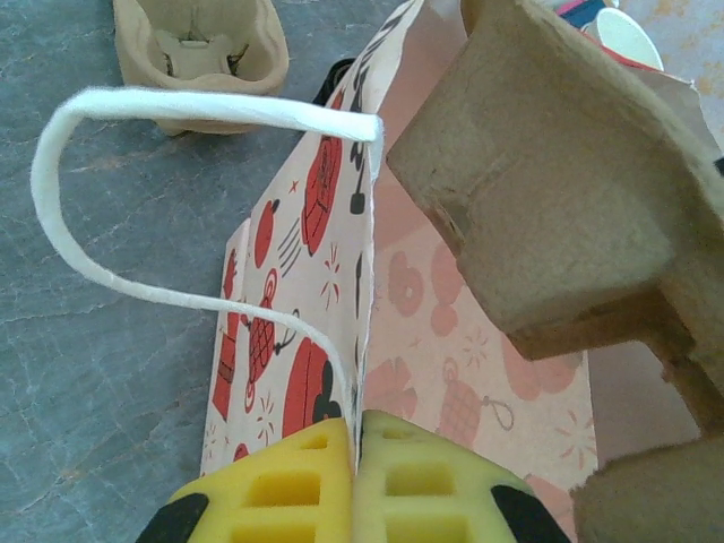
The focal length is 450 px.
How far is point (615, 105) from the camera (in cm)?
7.2
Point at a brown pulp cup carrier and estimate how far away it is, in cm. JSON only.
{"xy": [212, 45], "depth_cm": 33.7}
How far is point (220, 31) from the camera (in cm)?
33.6
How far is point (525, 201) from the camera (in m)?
0.090
